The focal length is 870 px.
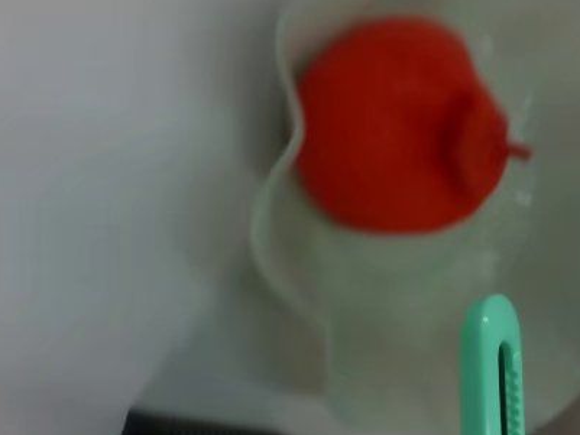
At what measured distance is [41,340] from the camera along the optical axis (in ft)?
0.982

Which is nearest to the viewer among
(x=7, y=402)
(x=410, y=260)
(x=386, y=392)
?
(x=7, y=402)

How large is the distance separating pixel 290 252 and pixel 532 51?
0.462ft

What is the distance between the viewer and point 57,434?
0.306m

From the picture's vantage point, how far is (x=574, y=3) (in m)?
0.362

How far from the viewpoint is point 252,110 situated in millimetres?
336

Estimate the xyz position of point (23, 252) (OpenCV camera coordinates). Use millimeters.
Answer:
(-89, 12, 294)

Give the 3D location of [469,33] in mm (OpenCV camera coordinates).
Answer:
(75, -77, 376)

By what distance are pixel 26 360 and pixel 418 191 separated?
150 mm

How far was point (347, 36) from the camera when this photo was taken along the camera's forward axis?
318mm

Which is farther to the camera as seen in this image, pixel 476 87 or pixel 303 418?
pixel 303 418

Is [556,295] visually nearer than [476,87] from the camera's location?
No

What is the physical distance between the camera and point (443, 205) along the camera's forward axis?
322mm

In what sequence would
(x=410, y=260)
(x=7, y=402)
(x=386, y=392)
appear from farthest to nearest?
1. (x=410, y=260)
2. (x=386, y=392)
3. (x=7, y=402)

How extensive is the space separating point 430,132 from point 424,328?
10.9 cm

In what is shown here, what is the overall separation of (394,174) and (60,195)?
0.116m

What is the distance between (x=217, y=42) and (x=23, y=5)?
0.071m

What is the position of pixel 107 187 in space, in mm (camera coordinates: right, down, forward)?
(-64, -11, 308)

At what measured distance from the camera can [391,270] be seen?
0.378 m

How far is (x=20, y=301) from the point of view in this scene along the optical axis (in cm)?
29.4

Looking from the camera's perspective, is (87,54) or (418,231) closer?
(87,54)

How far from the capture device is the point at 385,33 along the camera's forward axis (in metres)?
0.312

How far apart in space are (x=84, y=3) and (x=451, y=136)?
0.433 ft
